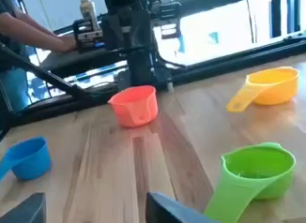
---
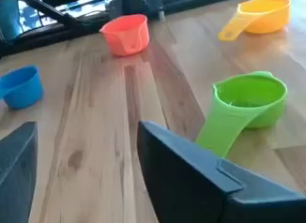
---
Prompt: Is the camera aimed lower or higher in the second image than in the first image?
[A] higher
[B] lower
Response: [B] lower

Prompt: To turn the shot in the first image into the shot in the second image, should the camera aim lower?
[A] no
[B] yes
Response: [B] yes

